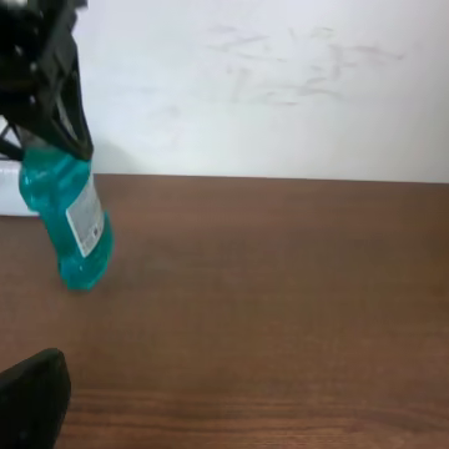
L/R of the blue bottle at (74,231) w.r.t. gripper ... left
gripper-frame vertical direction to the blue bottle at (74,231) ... down
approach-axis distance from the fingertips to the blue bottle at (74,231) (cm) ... 23
